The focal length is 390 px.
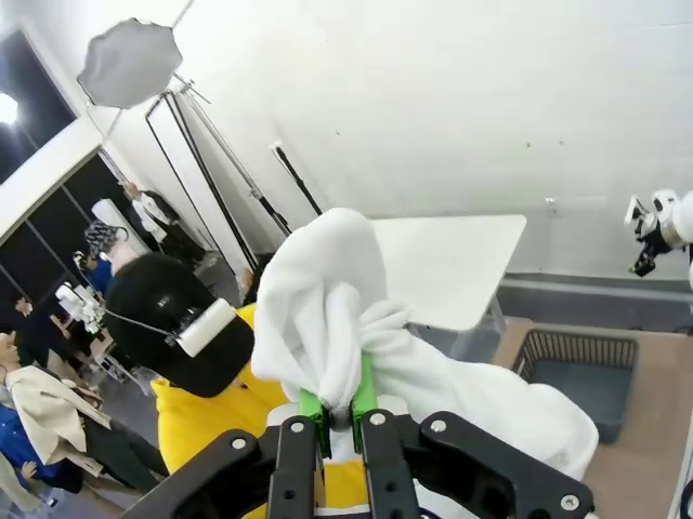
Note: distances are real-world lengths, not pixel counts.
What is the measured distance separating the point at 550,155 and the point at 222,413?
174.9cm

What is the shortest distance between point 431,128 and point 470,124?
230mm

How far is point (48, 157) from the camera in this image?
15.475 feet

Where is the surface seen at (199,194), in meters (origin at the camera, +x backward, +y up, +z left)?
(-3.567, 0.677, 1.399)

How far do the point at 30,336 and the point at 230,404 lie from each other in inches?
258.50

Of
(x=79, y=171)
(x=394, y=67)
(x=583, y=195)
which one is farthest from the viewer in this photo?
(x=79, y=171)

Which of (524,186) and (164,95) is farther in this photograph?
(164,95)

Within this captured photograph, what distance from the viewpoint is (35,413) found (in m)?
1.490

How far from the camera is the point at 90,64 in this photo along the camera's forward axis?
1.106 m

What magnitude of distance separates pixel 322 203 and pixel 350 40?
1432 millimetres

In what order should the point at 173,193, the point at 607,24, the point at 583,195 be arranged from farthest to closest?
1. the point at 173,193
2. the point at 583,195
3. the point at 607,24

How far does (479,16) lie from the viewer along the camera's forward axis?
136.5 centimetres

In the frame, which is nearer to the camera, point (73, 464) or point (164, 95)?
point (73, 464)

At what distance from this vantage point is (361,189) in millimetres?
2660

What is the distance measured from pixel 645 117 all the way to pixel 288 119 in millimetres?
2140

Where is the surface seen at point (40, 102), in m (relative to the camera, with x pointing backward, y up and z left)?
(-4.340, 2.504, 4.694)

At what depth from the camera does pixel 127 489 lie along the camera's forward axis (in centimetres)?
228.3

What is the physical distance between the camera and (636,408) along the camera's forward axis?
0.695 metres

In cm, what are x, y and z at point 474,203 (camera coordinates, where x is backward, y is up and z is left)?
(-216.4, 35.0, -74.9)

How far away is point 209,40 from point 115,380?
4362 millimetres

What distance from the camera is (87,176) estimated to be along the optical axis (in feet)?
17.528

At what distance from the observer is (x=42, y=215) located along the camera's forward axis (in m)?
4.938

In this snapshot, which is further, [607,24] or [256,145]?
[256,145]
